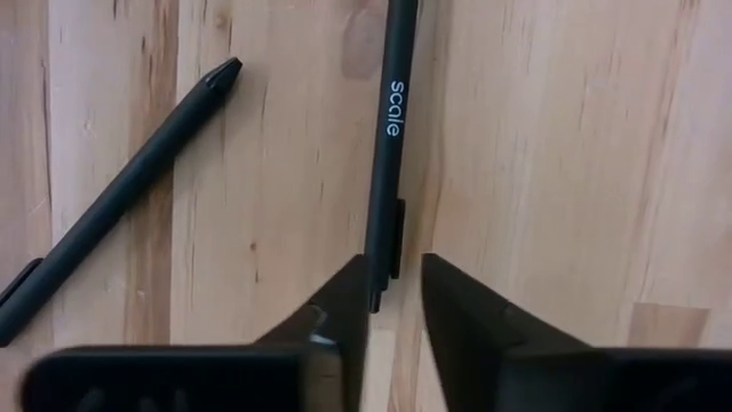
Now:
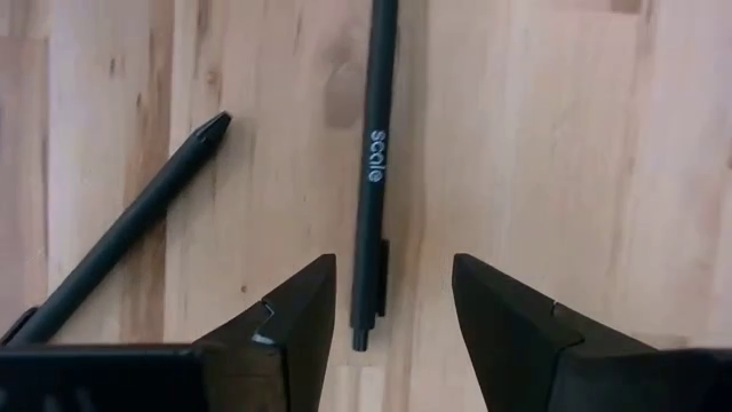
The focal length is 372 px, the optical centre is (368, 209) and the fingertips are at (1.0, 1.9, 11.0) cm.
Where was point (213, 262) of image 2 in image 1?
[222, 217]
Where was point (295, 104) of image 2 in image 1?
[310, 51]
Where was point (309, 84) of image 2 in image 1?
[326, 28]
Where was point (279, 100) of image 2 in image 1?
[293, 46]
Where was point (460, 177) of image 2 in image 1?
[481, 136]
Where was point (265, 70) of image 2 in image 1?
[279, 13]
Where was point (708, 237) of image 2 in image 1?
out of view
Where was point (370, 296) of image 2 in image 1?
[383, 257]
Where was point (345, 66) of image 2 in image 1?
[365, 11]
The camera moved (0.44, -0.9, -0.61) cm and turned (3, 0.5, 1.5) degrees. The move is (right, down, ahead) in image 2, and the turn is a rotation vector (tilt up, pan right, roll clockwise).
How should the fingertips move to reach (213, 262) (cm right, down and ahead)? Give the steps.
Match in image 1: (222, 217)
Lens distortion: small
Without the rotation = (222, 217) rotated by (-3, -0.5, -1.5) degrees = (218, 240)
Disparity in y = 240 - 262 = -22 px
Pixels from centre = 240 - 209 = 31 px
Depth = (focal length * move down - pixels from centre * move ahead) / disparity = (372 * (-0.9) - 31 * (-0.61)) / (-22) = (-334.8 - (-18.91)) / (-22) = -315.89 / (-22) = 14.4 cm
Right of the camera = (x - centre x) * depth / focal length = (213 - 368) * 14.4 / 372 = -6.0 cm
Down from the camera = (y - centre y) * depth / focal length = (262 - 209) * 14.4 / 372 = 2.1 cm
From the fingertips = (right, down, depth) - fingertips = (-6.0, 2.1, 14.4) - (1.0, 1.9, 11.0) = (-7.0, 0.2, 3.4) cm
If I closed now, would that point be between the fingertips? no
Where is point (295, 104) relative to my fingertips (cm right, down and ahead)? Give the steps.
Match in image 1: (310, 51)
Lens distortion: small
Without the rotation = (310, 51) rotated by (-3, -0.5, -1.5) degrees = (304, 75)
Disparity in y = 75 - 104 = -29 px
Pixels from centre = 75 - 209 = -134 px
Depth = (focal length * move down - pixels from centre * move ahead) / disparity = (372 * (-0.9) - (-134) * (-0.61)) / (-29) = (-334.8 - 81.74) / (-29) = -416.54 / (-29) = 14.4 cm
Right of the camera = (x - centre x) * depth / focal length = (295 - 368) * 14.4 / 372 = -2.8 cm
Down from the camera = (y - centre y) * depth / focal length = (104 - 209) * 14.4 / 372 = -4.1 cm
From the fingertips = (right, down, depth) - fingertips = (-2.8, -4.1, 14.4) - (1.0, 1.9, 11.0) = (-3.8, -6.0, 3.4) cm
If I closed now, would that point be between the fingertips? no
